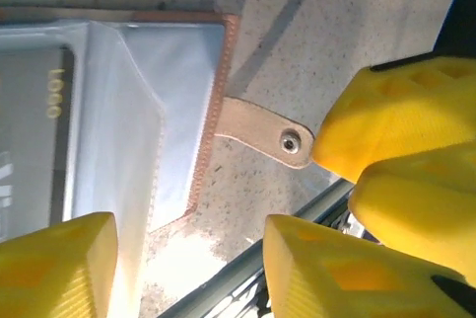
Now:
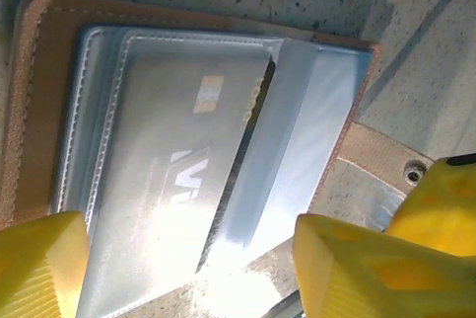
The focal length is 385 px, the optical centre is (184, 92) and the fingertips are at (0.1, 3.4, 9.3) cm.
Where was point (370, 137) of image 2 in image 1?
[247, 111]
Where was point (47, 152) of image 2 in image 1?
out of view
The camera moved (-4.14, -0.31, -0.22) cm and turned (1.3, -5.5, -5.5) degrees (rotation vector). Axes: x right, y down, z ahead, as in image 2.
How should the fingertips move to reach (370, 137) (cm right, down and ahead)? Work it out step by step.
In image 1: (247, 111)
Lens distortion: small
Without the rotation = (247, 111) rotated by (-1.3, 5.5, 5.5) degrees = (283, 128)
Shift in x = 283 − 370 = -87 px
Pixels from centre = 283 − 184 = 99 px
Depth = (focal length × move right − pixels from centre × move ahead) ÷ shift = (385 × (-4.14) − 99 × (-0.22)) ÷ (-87) = (-1593.9 − (-21.78)) ÷ (-87) = -1572.12 ÷ (-87) = 18.1 cm
Right of the camera = (x − centre x) × depth ÷ focal length = (370 − 184) × 18.1 ÷ 385 = 8.7 cm
Down from the camera = (y − centre y) × depth ÷ focal length = (137 − 92) × 18.1 ÷ 385 = 2.1 cm
From the fingertips = (right, down, depth) − fingertips = (8.7, 2.1, 18.1) − (0.1, 3.4, 9.3) = (8.6, -1.3, 8.8) cm
Is that point where the fingertips would close? no
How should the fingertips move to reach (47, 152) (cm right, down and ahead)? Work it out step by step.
In image 1: out of view, so can't triangulate
Estimated depth ≈ 8.6 cm
Right of the camera = (x − centre x) × depth ÷ focal length = (47 − 184) × 8.6 ÷ 385 = -3.1 cm
Down from the camera = (y − centre y) × depth ÷ focal length = (152 − 92) × 8.6 ÷ 385 = 1.3 cm
From the fingertips = (right, down, depth) − fingertips = (-3.1, 1.3, 8.6) − (0.1, 3.4, 9.3) = (-3.2, -2.1, -0.7) cm
Is that point where the fingertips would close? no
